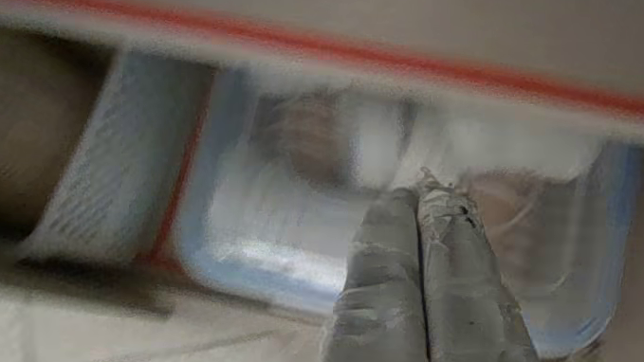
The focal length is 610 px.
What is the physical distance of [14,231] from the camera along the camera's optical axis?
50.7 cm

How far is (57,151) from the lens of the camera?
0.491 m

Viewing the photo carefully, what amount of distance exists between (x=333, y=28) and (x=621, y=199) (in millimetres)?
265

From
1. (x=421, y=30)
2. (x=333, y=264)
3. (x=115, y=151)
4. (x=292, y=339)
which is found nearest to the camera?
(x=421, y=30)

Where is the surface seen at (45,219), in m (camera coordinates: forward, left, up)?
(0.487, 0.215, -0.031)

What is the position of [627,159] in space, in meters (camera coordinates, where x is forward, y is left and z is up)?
(0.417, -0.216, 0.015)

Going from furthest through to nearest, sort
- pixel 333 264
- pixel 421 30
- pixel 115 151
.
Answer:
pixel 115 151, pixel 333 264, pixel 421 30

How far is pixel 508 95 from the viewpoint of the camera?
234mm

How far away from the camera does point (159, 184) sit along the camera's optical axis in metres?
0.643

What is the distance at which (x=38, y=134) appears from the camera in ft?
1.541

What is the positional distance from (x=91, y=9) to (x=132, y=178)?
1.089 feet

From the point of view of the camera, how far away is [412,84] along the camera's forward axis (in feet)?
0.800

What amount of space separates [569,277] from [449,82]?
0.746 ft

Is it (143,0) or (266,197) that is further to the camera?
(266,197)

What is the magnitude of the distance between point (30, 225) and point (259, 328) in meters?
0.289

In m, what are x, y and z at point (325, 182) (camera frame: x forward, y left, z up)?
(0.450, -0.003, -0.002)

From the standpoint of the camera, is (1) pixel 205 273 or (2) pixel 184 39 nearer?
(2) pixel 184 39

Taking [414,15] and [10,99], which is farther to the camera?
[10,99]

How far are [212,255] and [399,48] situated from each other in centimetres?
24.1

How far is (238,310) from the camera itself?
0.612 m

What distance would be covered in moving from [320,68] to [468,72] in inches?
2.33

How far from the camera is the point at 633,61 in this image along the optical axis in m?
0.231

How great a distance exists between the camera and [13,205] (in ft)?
1.590
